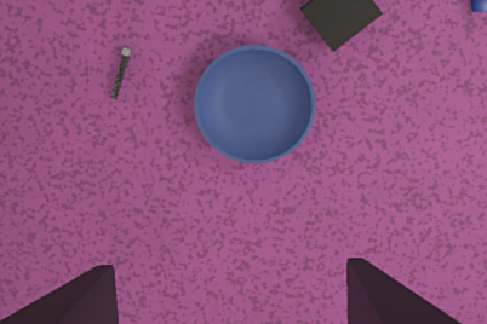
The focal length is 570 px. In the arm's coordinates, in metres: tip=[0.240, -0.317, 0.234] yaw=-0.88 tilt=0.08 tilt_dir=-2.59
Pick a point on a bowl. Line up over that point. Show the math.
Bowl: at (255, 104)
Where the gripper would land: (254, 83)
Error right in the image ≈ -0.001 m
Error up in the image ≈ -0.016 m
Image right, in the arm's axes = (cos(yaw), sin(yaw)) = (cos(-0.88), sin(-0.88)) = (0.637, -0.771)
Image up, in the arm's axes = (-sin(yaw), cos(yaw)) = (0.771, 0.637)
Move = error right × image right + error up × image up = -0.001 × (0.637, -0.771) + (-0.016) × (0.771, 0.637) = (-0.013, -0.009) m
Goal = tip + move = (0.240, -0.317) + (-0.013, -0.009) = (0.227, -0.326) m
Length of the move = √((-0.013)² + (-0.009)²) = 0.016 m
Lined up before moving (within 0.02 m)? 0.016 < 0.02, so yes
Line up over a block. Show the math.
Block: at (341, 10)
Where the gripper would land: (254, 83)
Error right in the image ≈ 0.064 m
Error up in the image ≈ 0.056 m
Image right, in the arm's axes = (cos(yaw), sin(yaw)) = (cos(-0.88), sin(-0.88)) = (0.637, -0.771)
Image up, in the arm's axes = (-sin(yaw), cos(yaw)) = (0.771, 0.637)
Move = error right × image right + error up × image up = 0.064 × (0.637, -0.771) + 0.056 × (0.771, 0.637) = (0.084, -0.014) m
Goal = tip + move = (0.240, -0.317) + (0.084, -0.014) = (0.324, -0.331) m
Length of the move = √(0.084² + (-0.014)²) = 0.085 m
Lined up before moving (within 0.02 m)? 0.085 ≥ 0.02, so no
